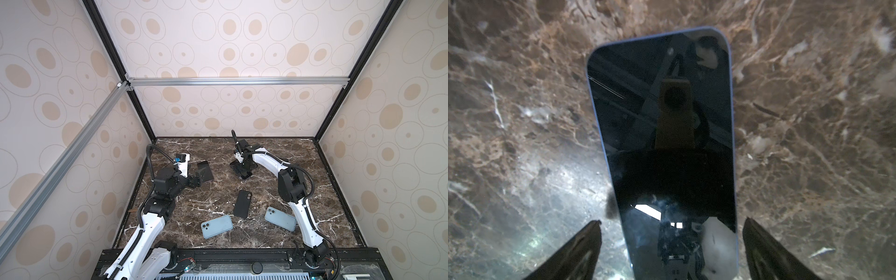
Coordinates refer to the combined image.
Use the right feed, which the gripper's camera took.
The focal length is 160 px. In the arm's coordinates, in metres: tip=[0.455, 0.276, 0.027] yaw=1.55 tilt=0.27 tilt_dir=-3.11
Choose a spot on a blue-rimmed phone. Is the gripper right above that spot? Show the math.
Blue-rimmed phone: at (661, 121)
Where the gripper would land: (670, 217)
Offset right in the image ~ -0.005 m
Offset up in the image ~ 0.059 m
Image right, in the arm's axes = (cos(yaw), sin(yaw)) = (cos(1.55), sin(1.55)) = (0.021, 1.000)
Image up, in the arm's axes = (-sin(yaw), cos(yaw)) = (-1.000, 0.021)
Move = offset right * image right + offset up * image up = -0.005 * (0.021, 1.000) + 0.059 * (-1.000, 0.021) = (-0.059, -0.004) m
Goal = tip + move = (0.455, 0.276) + (-0.059, -0.004) = (0.396, 0.272) m
Distance to move = sqrt((-0.059)**2 + (-0.004)**2) = 0.059 m
Lined up (within 0.02 m)? 0.059 >= 0.02, so no
